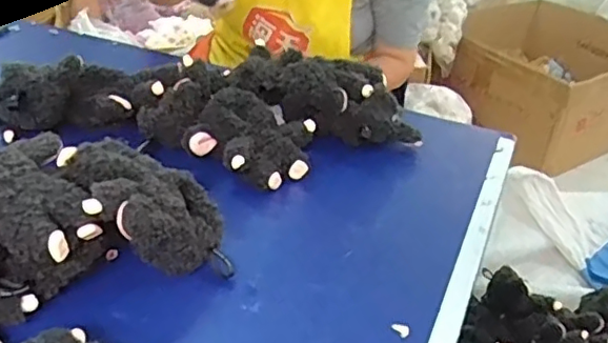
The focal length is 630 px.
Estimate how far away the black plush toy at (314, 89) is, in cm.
72.3
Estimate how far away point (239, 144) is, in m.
0.63
